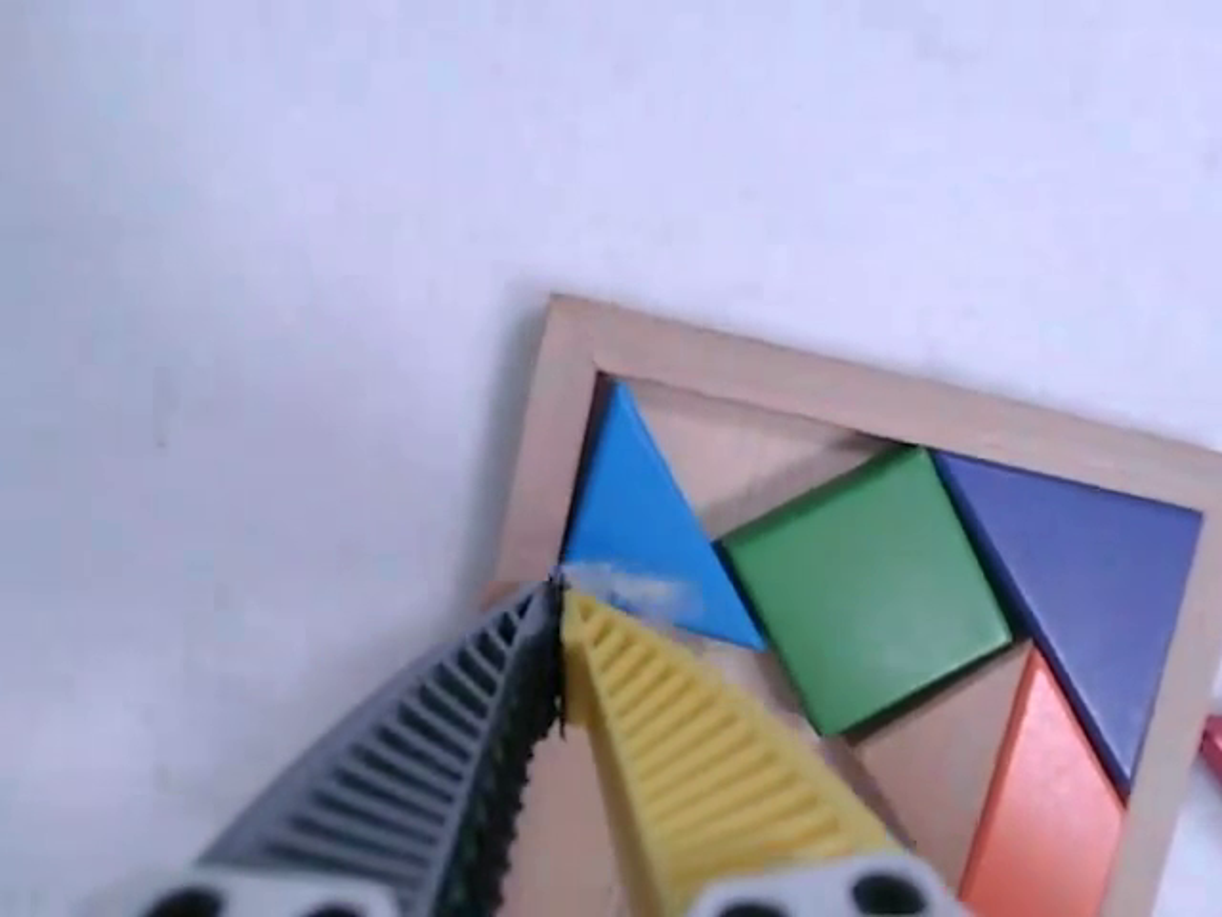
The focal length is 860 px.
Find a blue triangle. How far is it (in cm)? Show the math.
Position in the image: (634, 524)
Edges: (599, 565), (694, 513)
Apparent size = √((694 - 599)² + (565 - 513)²) = 108 px
Physical size ≈ 1.7 cm
Distance from the camera = focal length × physical size / apparent size = 860 × 1.7 / 108 = 13.5 cm
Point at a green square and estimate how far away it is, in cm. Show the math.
Position in the image: (863, 581)
Edges: (819, 487), (920, 689)
Apparent size = √((920 - 819)² + (689 - 487)²) = 226 px
Physical size ≈ 3.5 cm
Distance from the camera = focal length × physical size / apparent size = 860 × 3.5 / 226 = 13.3 cm
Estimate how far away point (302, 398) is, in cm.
13.5
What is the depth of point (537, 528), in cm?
13.6
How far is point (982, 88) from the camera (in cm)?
13.9
